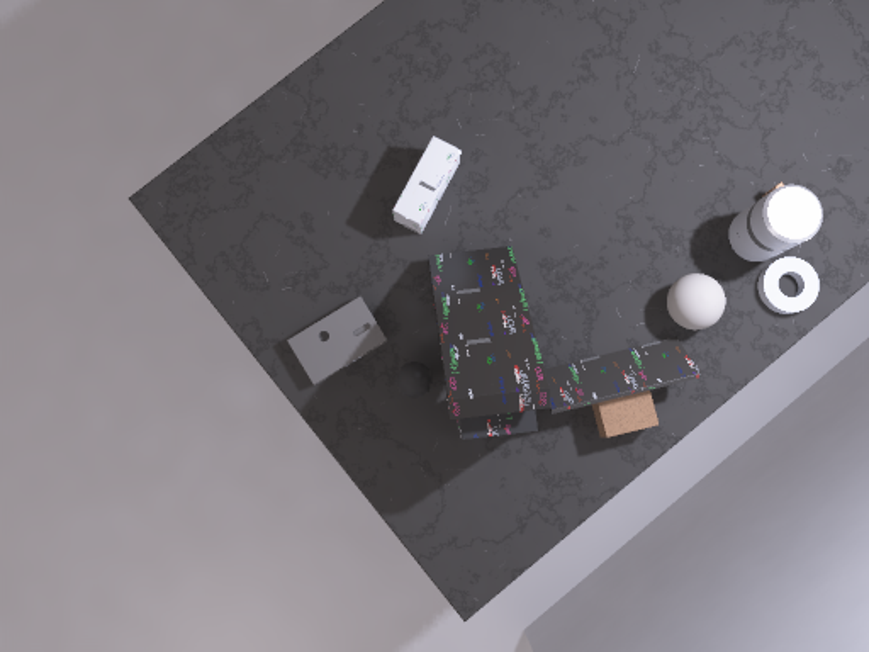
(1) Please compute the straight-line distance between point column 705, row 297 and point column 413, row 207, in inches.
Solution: 13.9 inches
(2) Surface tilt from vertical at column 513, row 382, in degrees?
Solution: 48 degrees
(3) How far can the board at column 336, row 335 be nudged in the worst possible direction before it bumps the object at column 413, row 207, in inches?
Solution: 4.1 inches
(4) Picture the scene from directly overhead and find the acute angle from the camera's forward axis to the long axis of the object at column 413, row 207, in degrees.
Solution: 26 degrees
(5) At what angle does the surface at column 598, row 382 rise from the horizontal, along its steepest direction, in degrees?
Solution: 49 degrees
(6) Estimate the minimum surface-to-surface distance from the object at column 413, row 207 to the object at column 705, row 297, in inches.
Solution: 11.6 inches
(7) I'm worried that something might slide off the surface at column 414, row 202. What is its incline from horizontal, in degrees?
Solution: 0 degrees
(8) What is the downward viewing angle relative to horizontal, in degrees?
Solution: 84 degrees
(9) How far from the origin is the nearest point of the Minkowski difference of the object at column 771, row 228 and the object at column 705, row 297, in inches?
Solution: 2.1 inches
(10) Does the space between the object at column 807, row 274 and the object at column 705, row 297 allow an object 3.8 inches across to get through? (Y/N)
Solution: N
